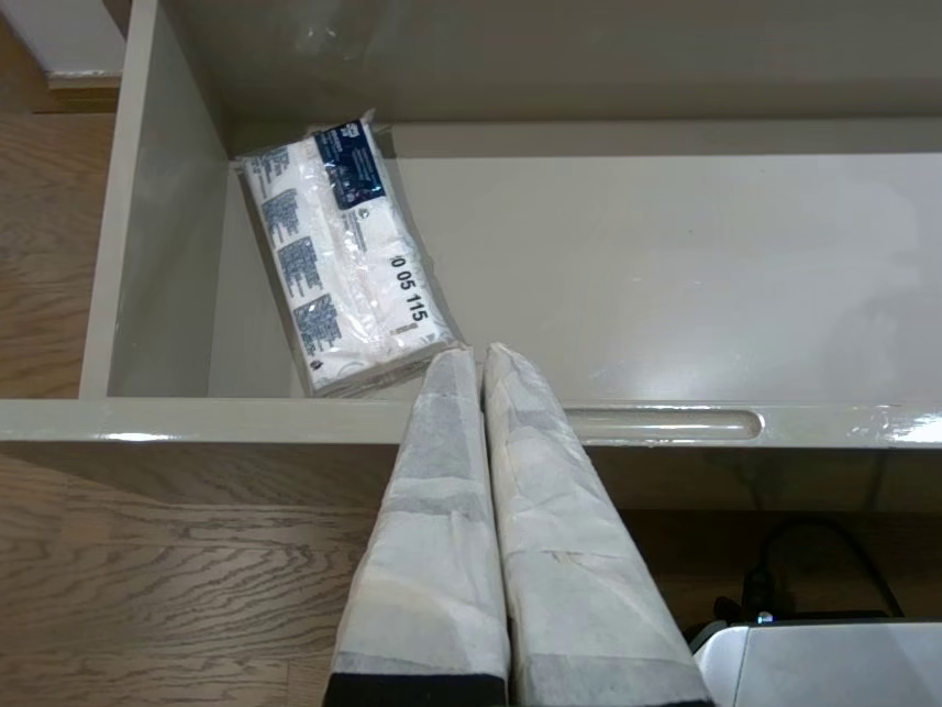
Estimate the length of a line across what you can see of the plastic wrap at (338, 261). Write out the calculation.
Physical size: about 10.1 cm
Opposite edges: (277, 282), (412, 237)
Apparent size = sqrt((412 - 277)^2 + (282 - 237)^2) = 142 px
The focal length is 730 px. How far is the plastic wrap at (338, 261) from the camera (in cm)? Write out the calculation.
Depth = focal length * physical size / apparent size = 730 * 10.1 / 142 = 51.9 cm
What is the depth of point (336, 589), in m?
0.865
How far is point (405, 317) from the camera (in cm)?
48.9
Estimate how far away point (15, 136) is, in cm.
106.7
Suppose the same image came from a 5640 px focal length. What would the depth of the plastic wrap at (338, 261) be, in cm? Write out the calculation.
Depth = focal length * physical size / apparent size = 5640 * 10.1 / 142 = 401.2 cm
